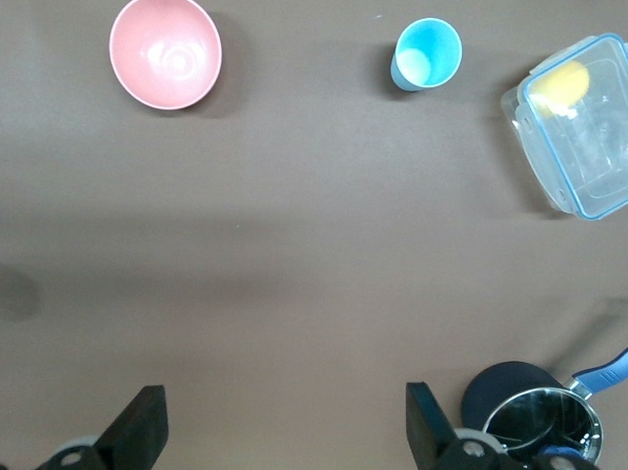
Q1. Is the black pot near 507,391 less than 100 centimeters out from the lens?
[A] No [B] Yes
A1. B

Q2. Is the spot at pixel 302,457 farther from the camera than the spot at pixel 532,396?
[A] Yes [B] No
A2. A

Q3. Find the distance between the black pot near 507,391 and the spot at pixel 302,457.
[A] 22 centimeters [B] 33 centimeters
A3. B

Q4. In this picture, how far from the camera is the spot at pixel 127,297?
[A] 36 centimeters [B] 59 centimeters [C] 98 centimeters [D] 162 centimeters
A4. B

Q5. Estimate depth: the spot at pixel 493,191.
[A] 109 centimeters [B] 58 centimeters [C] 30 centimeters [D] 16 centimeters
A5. B

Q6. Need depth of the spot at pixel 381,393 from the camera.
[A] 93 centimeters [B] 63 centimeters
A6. B

